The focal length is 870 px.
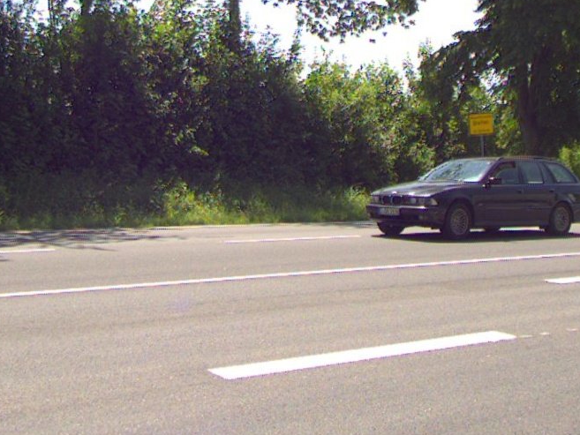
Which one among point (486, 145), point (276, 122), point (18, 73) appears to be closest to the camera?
point (18, 73)

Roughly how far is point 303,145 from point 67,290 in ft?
66.7

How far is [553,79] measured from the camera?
29.9 m

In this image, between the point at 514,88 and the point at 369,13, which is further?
the point at 514,88

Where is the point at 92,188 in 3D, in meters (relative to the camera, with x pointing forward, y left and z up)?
(20.84, 4.85, 0.67)

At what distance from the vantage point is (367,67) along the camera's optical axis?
3424cm

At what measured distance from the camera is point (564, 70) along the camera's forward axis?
97.5ft

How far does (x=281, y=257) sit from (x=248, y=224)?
5.18m

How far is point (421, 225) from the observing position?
56.8ft

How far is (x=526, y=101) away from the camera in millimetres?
31517

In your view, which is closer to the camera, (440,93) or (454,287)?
(454,287)

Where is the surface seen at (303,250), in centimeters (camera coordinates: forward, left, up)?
(1207, -15, -42)

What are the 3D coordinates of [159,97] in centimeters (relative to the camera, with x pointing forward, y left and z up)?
(2370, 365, 319)

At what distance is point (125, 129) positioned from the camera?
2302 cm

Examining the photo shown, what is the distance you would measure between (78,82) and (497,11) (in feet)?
44.4

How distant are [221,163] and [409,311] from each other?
56.7 ft

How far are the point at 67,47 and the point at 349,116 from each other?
9.62 metres

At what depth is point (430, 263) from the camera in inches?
450

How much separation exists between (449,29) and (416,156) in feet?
16.4

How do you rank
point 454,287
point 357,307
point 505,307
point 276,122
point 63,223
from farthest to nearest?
point 276,122
point 63,223
point 454,287
point 505,307
point 357,307

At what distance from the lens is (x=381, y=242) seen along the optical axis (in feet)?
44.6

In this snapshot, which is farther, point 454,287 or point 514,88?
point 514,88

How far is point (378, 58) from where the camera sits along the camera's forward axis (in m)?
34.1
